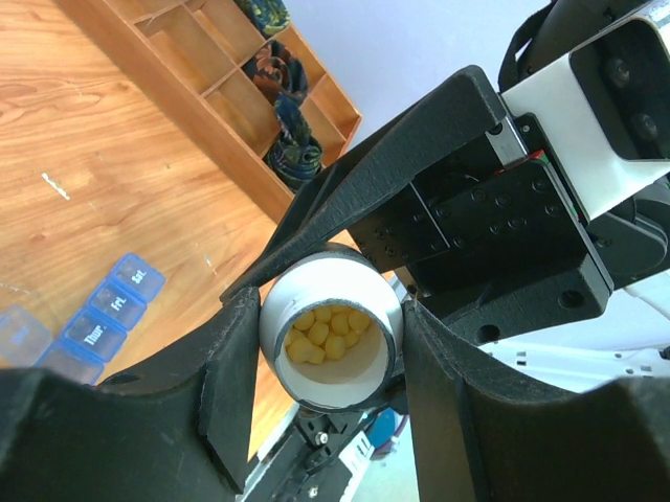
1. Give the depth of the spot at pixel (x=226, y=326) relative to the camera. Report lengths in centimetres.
10.5 centimetres
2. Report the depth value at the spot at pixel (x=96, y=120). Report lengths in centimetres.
37.4 centimetres
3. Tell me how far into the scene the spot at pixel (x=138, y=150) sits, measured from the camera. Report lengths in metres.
0.397 metres
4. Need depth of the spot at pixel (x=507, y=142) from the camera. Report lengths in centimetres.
14.5 centimetres
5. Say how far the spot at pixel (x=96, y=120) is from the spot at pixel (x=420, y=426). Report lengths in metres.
0.402 metres
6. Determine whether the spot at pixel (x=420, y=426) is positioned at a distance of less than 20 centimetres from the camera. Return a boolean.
True
